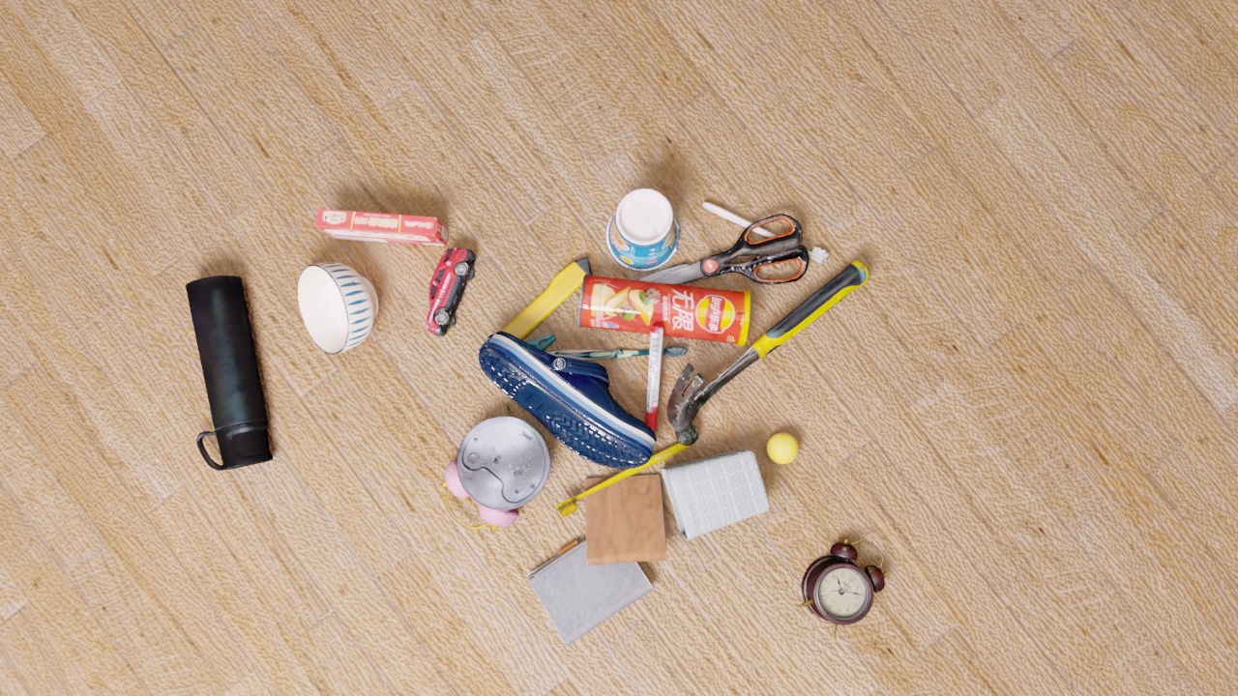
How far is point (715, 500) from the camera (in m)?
1.065
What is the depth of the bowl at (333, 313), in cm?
113.5
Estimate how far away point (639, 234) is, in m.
1.076
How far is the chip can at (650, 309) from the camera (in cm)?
113.6
